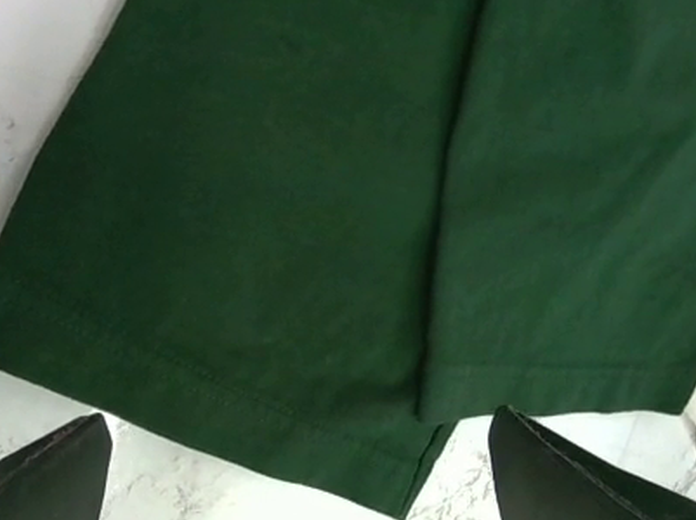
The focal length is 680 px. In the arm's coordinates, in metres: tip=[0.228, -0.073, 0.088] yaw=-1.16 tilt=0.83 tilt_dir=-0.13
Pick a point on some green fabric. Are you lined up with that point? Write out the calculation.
Green fabric: pixel (372, 186)
Spot straight below the gripper: (176, 364)
Offset right in the image ≈ 0.070 m
Offset up in the image ≈ 0.056 m
Image right, in the arm's axes = (cos(yaw), sin(yaw)) = (cos(-1.16), sin(-1.16)) = (0.399, -0.917)
Image up, in the arm's axes = (-sin(yaw), cos(yaw)) = (0.917, 0.399)
Move = offset right × image right + offset up × image up = 0.070 × (0.399, -0.917) + 0.056 × (0.917, 0.399) = (0.079, -0.042) m
New position = tip + move = (0.228, -0.073) + (0.079, -0.042) = (0.307, -0.115) m
Length of the move = √(0.079² + (-0.042)²) = 0.089 m
Lined up (within 0.02 m)? 0.089 ≥ 0.02, so no
